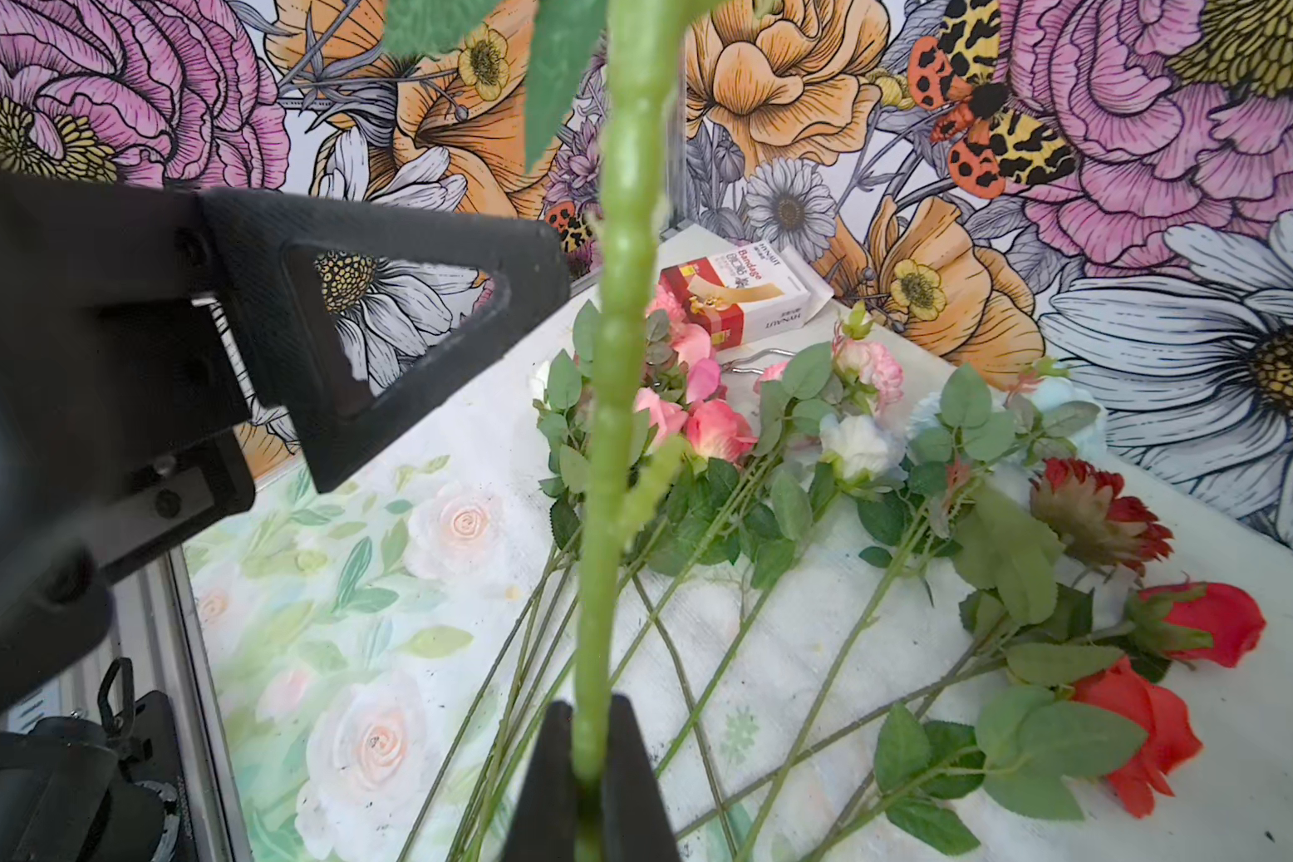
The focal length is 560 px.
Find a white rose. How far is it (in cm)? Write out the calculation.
Pixel: (862, 450)
Edge pixels: (857, 416), (861, 475)
Size in pixels = sqrt((861 - 857)^2 + (475 - 416)^2) = 59 px
True size ≈ 4.5 cm
Distance = focal length * true size / size in pixels = 560 * 4.5 / 59 = 42.7 cm
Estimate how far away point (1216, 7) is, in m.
0.328
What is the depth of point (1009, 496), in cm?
45.3
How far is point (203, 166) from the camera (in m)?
0.454
